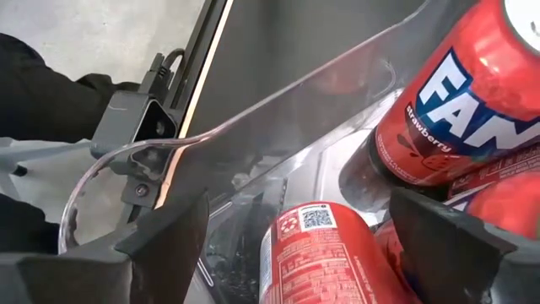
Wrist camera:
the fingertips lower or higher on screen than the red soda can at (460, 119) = Lower
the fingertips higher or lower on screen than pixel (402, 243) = Higher
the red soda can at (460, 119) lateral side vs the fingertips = Right
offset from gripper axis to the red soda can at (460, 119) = 0.073 m to the right / 0.027 m up
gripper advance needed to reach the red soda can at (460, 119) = 0.022 m
